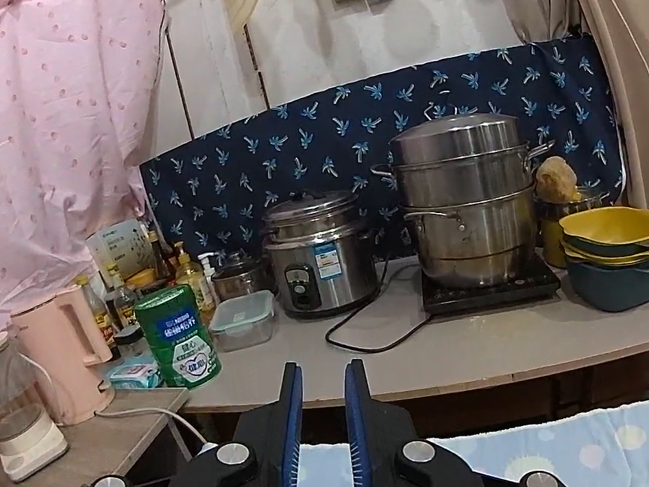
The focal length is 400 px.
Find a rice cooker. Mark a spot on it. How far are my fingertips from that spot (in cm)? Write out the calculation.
Where the fingertips would meet: pixel (325, 387), depth ≈ 12.9 cm
Rice cooker: pixel (317, 242), depth ≈ 86.4 cm
Ahead = object depth − fingertip depth = 86.4 − 12.9 = 73.5 cm
Right of the fingertips ≈ -1.1 cm
Down from the fingertips ≈ -10.9 cm
Straight-line distance = √(ahead² + right² + down²) = √(73.5² + (-1.1)² + (-10.9)²) = 74.3 cm
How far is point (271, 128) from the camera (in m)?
1.080
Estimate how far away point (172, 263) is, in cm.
114.3
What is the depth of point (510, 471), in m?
0.394
